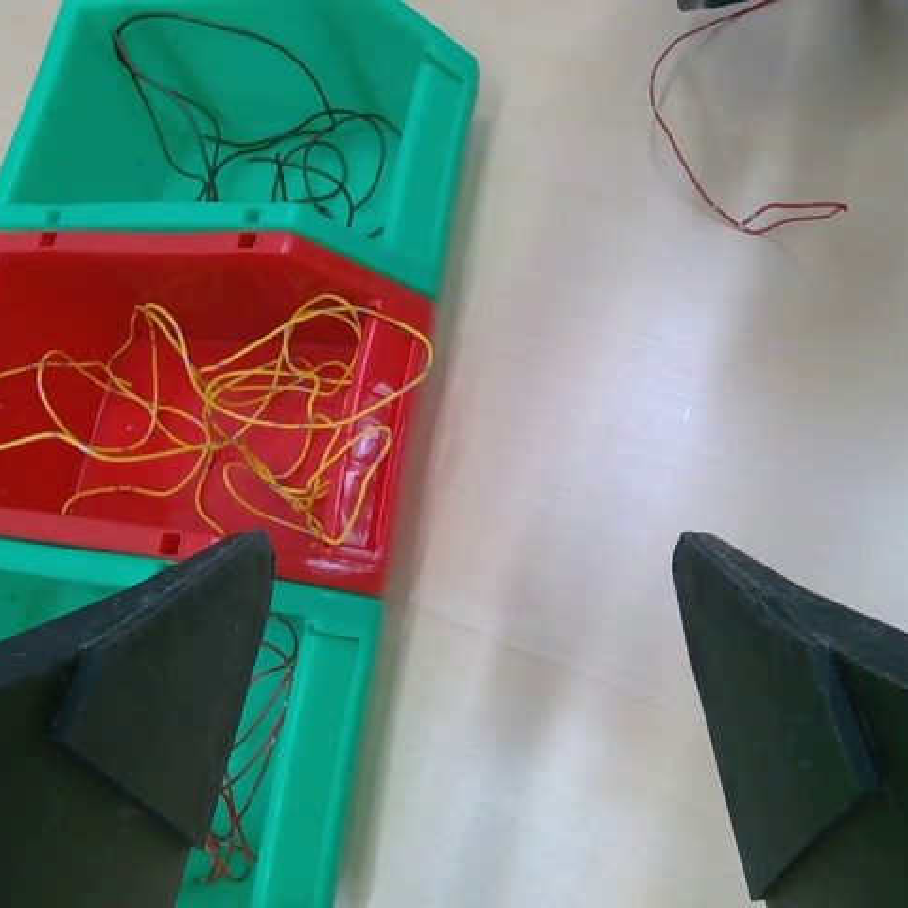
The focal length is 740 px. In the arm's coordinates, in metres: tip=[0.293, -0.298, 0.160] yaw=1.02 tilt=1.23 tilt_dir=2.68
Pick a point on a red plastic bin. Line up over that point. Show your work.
Red plastic bin: at (38, 292)
Spot straight below the gripper: (573, 626)
Gap right in the image ≈ -0.210 m
Gap up in the image ≈ 0.135 m
Image right, in the arm's axes = (cos(yaw), sin(yaw)) = (cos(1.02), sin(1.02)) = (0.523, 0.852)
Image up, in the arm's axes = (-sin(yaw), cos(yaw)) = (-0.852, 0.523)
Move = gap right · image right + gap up · image up = -0.210 · (0.523, 0.852) + 0.135 · (-0.852, 0.523) = (-0.225, -0.108) m
Target = tip + move = (0.293, -0.298) + (-0.225, -0.108) = (0.068, -0.406) m
Distance to move = √((-0.225)² + (-0.108)²) = 0.250 m
Lined up to begin with (within 0.02 m)? 0.250 ≥ 0.02, so no
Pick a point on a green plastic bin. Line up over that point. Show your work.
Green plastic bin: at (86, 169)
Spot straight below the gripper: (573, 626)
Gap right in the image ≈ -0.203 m
Gap up in the image ≈ 0.200 m
Image right, in the arm's axes = (cos(yaw), sin(yaw)) = (cos(1.02), sin(1.02)) = (0.523, 0.852)
Image up, in the arm's axes = (-sin(yaw), cos(yaw)) = (-0.852, 0.523)
Move = gap right · image right + gap up · image up = -0.203 · (0.523, 0.852) + 0.200 · (-0.852, 0.523) = (-0.277, -0.068) m
Target = tip + move = (0.293, -0.298) + (-0.277, -0.068) = (0.016, -0.366) m
Distance to move = √((-0.277)² + (-0.068)²) = 0.285 m
Lined up to begin with (within 0.02 m)? 0.285 ≥ 0.02, so no
